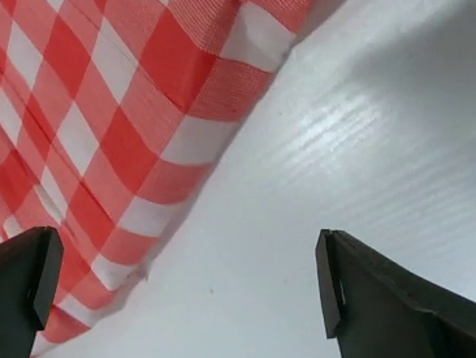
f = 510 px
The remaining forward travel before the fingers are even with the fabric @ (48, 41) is 0.154 meters.
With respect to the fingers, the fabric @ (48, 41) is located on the left.
